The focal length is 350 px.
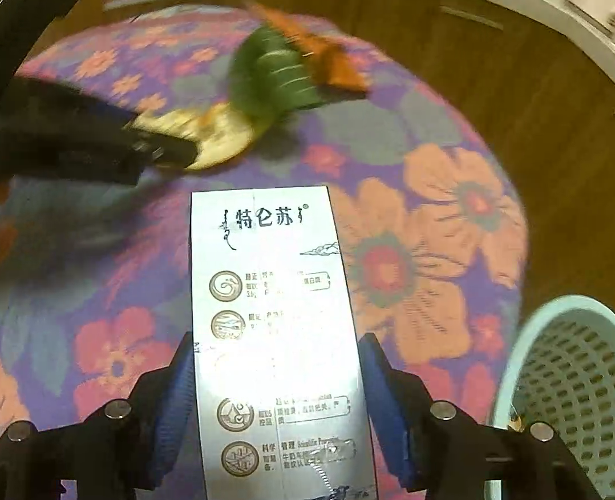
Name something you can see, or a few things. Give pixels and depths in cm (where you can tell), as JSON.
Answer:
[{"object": "light green perforated basket", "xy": [581, 399]}, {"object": "peel", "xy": [216, 137], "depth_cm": 21.2}, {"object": "white milk carton", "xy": [279, 342], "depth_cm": 10.8}]

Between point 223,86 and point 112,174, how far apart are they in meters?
0.165

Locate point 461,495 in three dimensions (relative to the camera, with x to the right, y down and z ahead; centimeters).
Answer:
(3.0, 4.6, 5.0)

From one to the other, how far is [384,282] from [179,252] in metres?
0.112

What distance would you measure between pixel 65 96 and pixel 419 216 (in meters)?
0.227

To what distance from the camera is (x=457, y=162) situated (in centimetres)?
24.2

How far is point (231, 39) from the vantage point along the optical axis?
30.9 cm

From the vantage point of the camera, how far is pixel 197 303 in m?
0.110

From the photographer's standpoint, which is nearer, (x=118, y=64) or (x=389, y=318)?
(x=389, y=318)

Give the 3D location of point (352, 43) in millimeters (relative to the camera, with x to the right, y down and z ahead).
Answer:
(50, -217, 323)

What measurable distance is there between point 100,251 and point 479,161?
275 mm

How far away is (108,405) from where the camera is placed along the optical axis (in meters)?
0.071

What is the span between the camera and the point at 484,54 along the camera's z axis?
0.531 m

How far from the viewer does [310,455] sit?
0.094 m

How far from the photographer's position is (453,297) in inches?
7.34

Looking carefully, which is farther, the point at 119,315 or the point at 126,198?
the point at 126,198

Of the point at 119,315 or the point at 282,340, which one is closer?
the point at 282,340

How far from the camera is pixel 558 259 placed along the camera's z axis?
627mm
